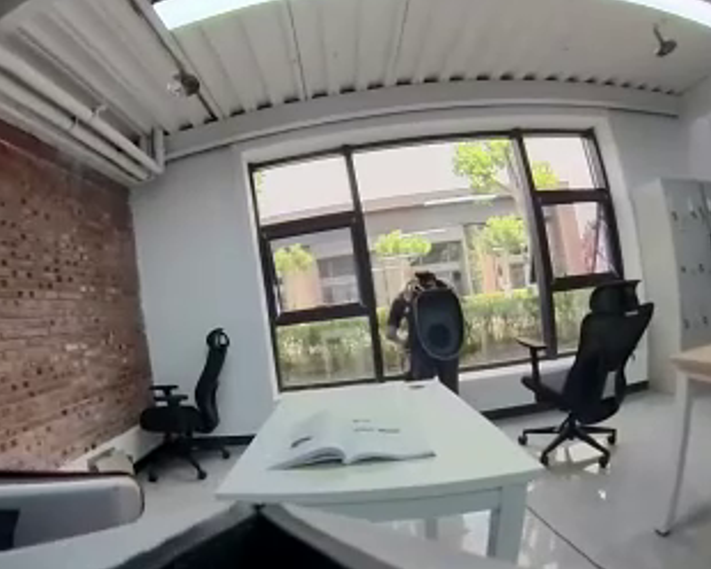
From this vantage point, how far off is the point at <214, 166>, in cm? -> 297.2 cm
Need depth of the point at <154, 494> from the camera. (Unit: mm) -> 1808 mm
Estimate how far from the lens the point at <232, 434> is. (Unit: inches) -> 109.3 in
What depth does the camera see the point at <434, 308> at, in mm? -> 2373 mm
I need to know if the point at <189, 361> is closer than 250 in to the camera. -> yes
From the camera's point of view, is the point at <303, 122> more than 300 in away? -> no
